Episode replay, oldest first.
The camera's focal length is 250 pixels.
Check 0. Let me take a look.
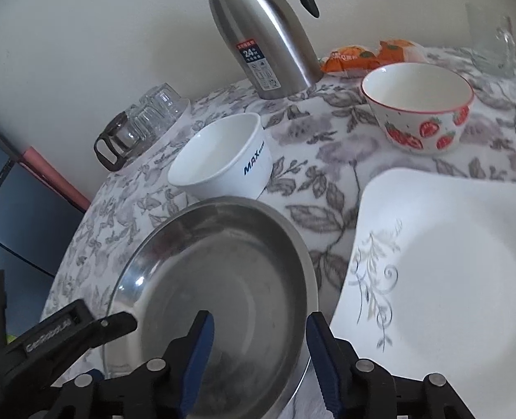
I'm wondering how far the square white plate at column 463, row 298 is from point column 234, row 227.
about 21.2 centimetres
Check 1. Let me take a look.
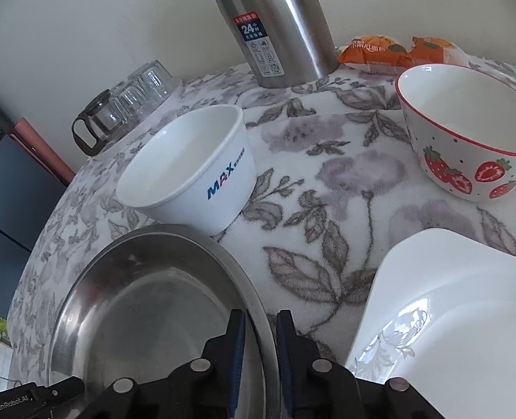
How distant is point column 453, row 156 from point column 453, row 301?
about 7.7 centimetres
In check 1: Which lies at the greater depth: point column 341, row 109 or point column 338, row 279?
point column 341, row 109
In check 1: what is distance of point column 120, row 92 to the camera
about 40.2 centimetres
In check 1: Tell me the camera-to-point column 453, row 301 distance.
about 9.3 centimetres
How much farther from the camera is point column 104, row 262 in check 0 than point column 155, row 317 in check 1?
19.3 centimetres
